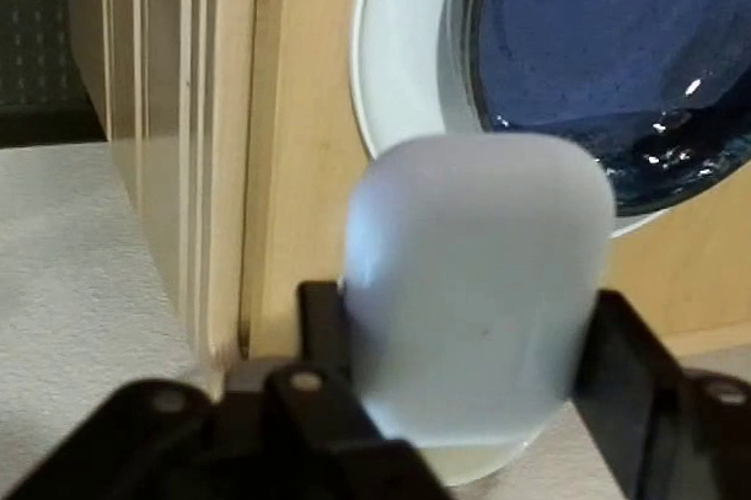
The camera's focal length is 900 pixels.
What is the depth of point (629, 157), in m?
0.460
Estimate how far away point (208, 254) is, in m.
0.485
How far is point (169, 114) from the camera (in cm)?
55.3
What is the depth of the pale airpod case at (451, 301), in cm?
15.6
